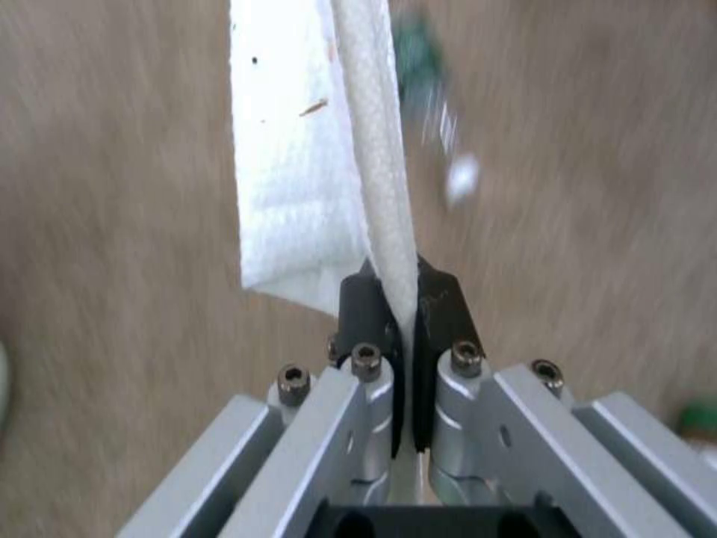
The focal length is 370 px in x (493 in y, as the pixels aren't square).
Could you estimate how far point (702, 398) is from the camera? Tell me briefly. About 37.6 centimetres.
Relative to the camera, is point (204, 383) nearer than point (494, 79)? yes
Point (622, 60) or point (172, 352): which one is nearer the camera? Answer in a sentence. That would be point (172, 352).
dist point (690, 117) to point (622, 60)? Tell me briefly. Around 10.2 centimetres.
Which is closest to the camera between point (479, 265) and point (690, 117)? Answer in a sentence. Point (479, 265) is in front.
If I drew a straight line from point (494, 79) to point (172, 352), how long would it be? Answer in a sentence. It comes to 42.8 centimetres.
